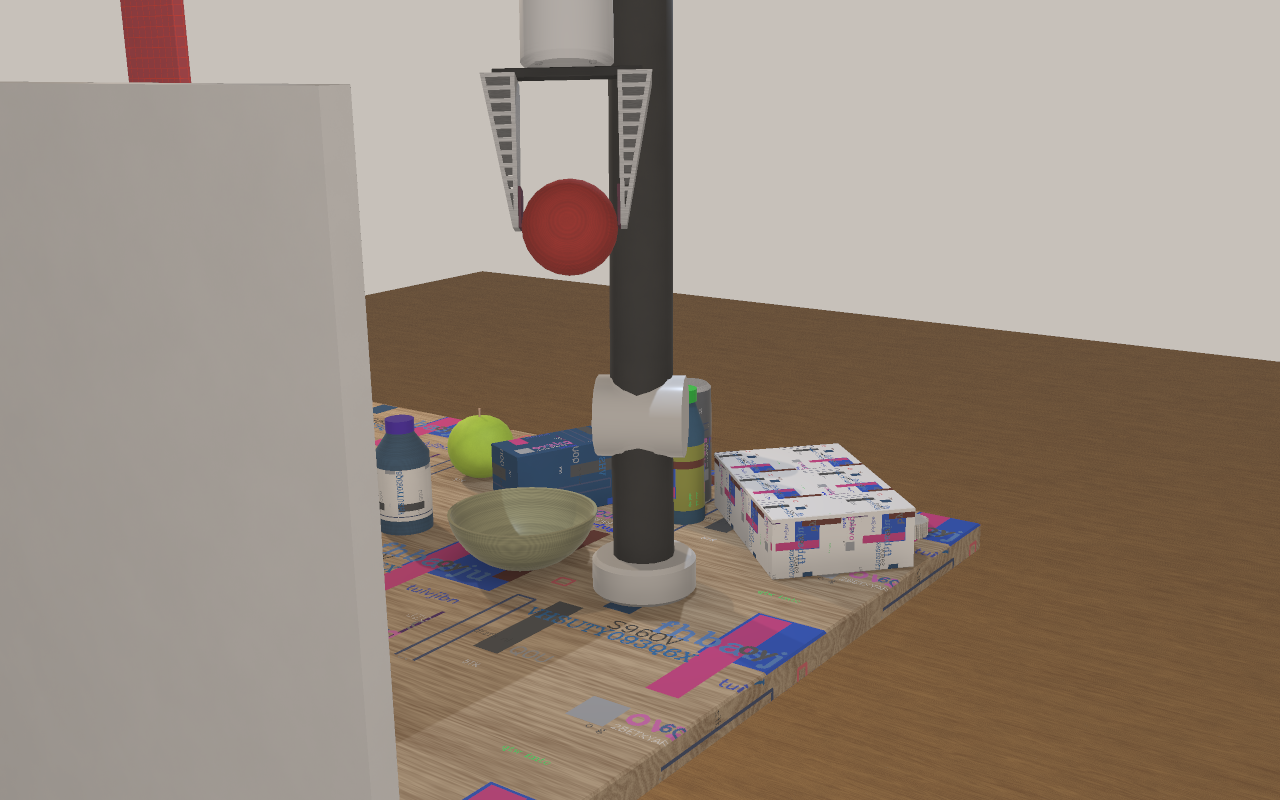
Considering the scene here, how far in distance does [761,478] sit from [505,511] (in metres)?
0.263

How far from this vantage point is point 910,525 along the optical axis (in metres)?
1.310

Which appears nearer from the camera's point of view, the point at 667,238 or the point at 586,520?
the point at 667,238

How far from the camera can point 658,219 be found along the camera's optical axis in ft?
3.906

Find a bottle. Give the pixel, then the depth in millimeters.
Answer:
(404, 479), 1416 millimeters

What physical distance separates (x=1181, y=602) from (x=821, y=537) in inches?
83.72

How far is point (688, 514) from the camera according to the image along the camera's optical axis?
56.86 inches

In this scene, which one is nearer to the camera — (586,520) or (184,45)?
(586,520)

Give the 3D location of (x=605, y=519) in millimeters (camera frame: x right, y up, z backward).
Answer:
(-37, -127, -1467)

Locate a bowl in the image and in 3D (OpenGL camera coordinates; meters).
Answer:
(522,520), at (-0.120, -0.123, -1.408)

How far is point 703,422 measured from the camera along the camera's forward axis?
1.477 m

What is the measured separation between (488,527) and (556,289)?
5803mm

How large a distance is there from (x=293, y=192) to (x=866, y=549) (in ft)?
2.545

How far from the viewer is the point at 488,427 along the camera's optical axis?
158.4 cm

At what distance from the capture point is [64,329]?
0.831 m

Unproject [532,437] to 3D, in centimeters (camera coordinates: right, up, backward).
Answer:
(-11.7, -4.1, -150.8)

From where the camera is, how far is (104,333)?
806 mm

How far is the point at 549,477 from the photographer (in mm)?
1465
